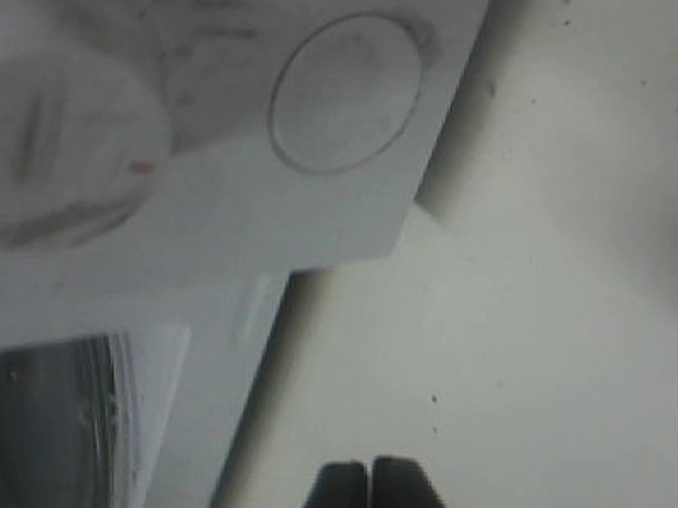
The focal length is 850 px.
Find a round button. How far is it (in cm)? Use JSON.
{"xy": [350, 85], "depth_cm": 16.3}
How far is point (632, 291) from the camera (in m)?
0.177
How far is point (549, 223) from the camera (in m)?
0.191
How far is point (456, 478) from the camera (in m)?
0.233
